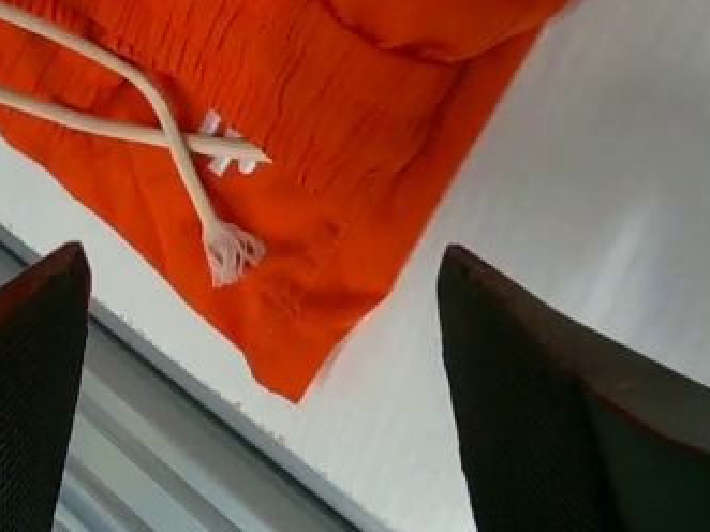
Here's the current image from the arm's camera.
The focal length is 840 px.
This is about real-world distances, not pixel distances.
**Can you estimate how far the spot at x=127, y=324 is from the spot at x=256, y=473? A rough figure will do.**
Roughly 7 centimeters in a straight line.

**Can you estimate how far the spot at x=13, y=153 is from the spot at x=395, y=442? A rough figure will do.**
Roughly 19 centimeters in a straight line.

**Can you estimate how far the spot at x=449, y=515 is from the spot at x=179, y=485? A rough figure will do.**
Roughly 10 centimeters in a straight line.

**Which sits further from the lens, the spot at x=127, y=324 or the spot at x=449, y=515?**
The spot at x=127, y=324, I'd say.

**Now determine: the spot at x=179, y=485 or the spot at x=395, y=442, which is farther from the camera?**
the spot at x=179, y=485

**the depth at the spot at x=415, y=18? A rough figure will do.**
About 20 centimeters from the camera.

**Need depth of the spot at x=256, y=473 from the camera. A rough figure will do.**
The spot at x=256, y=473 sits about 29 centimeters away.

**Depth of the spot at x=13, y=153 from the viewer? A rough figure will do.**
Maybe 32 centimeters.

